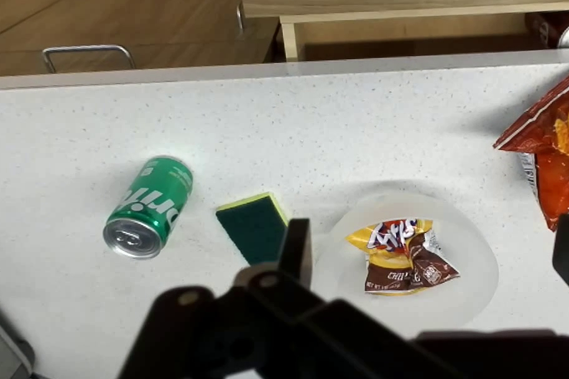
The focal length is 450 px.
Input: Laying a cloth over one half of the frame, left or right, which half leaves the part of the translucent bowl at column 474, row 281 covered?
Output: right
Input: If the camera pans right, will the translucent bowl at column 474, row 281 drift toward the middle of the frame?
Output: yes
